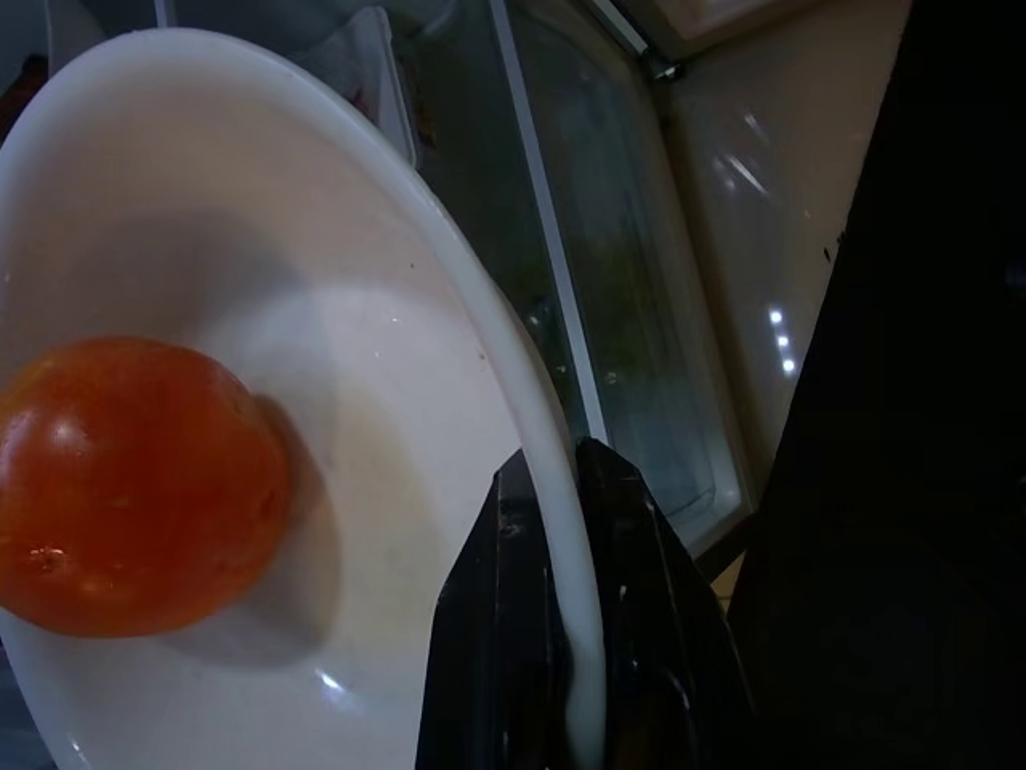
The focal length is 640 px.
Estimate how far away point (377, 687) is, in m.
0.144
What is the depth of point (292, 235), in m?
0.125
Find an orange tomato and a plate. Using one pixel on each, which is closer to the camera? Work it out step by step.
Orange tomato: pixel (137, 483), depth ≈ 11.5 cm
Plate: pixel (323, 321), depth ≈ 13.7 cm
Depths: 11.5 < 13.7
Closer: orange tomato
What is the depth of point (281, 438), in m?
0.147
